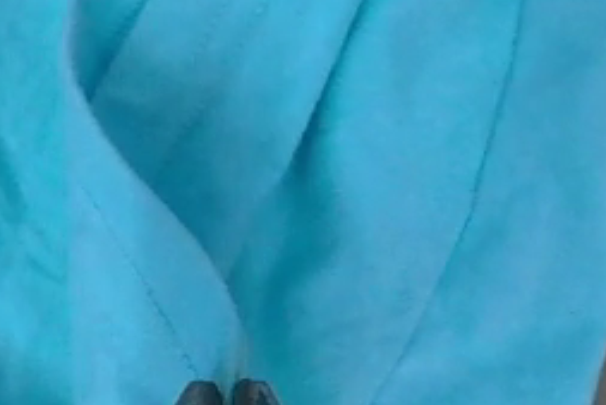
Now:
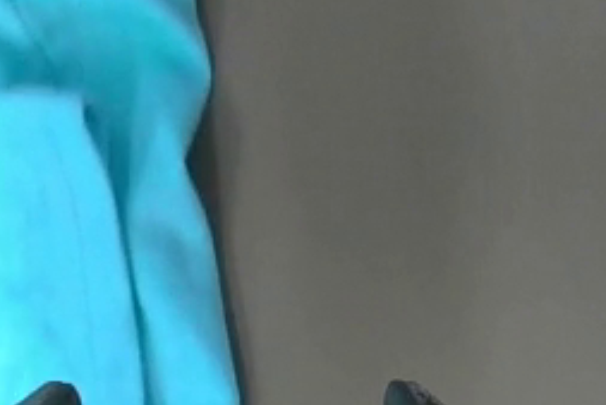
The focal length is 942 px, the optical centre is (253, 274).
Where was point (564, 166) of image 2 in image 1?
out of view
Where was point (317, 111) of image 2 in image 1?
out of view
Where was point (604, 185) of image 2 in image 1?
out of view
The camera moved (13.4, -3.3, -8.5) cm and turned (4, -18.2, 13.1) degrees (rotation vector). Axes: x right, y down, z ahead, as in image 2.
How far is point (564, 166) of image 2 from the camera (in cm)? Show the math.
Same point in image 1: out of view, so can't triangulate
Estimated depth ~ 21.3 cm
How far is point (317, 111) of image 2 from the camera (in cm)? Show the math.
Same point in image 1: out of view, so can't triangulate
Estimated depth ~ 23.0 cm
